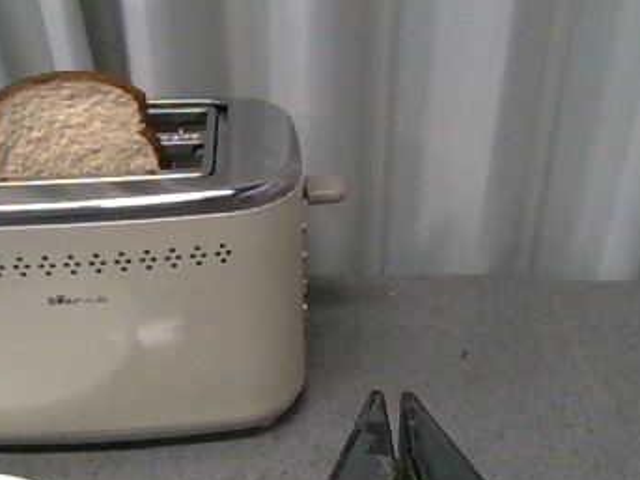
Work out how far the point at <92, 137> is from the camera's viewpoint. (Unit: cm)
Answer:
42.0cm.
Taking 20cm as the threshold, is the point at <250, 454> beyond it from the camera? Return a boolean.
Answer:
True
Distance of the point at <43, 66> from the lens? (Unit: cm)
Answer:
58.1cm.
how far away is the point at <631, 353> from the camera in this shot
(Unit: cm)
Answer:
55.9cm.
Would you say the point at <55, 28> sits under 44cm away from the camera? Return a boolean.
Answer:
False
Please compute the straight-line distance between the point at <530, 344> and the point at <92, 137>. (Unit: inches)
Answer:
14.0in.
